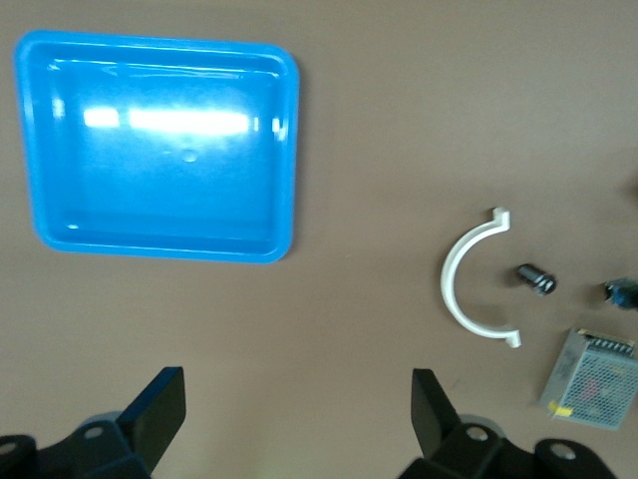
Work out how much farther the surface at x=137, y=378 lies from the camera than the surface at x=287, y=92 does.

0.121 metres

How far do you reckon the surface at x=563, y=66 is from the surface at x=516, y=453?

0.526 metres

dist the surface at x=287, y=92 to the surface at x=173, y=94?

0.148 metres

